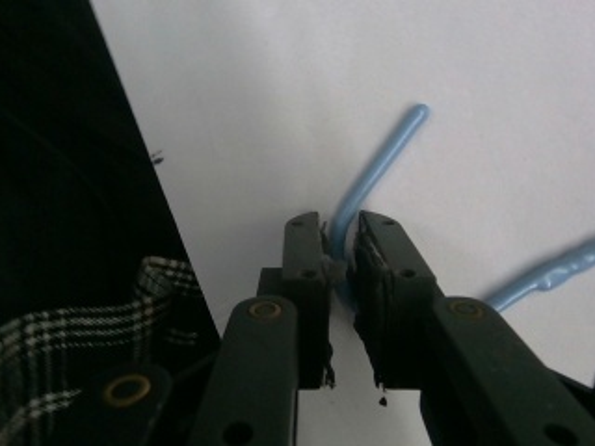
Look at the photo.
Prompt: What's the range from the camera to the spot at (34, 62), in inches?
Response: 7.2 inches.

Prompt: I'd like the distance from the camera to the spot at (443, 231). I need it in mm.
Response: 93 millimeters.

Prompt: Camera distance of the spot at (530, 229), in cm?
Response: 9.2 centimeters.

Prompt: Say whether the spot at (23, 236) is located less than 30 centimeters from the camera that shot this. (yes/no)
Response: Yes.

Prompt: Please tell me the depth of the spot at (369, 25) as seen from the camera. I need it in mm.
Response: 102 millimeters.

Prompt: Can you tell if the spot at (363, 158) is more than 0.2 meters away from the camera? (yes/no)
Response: No.

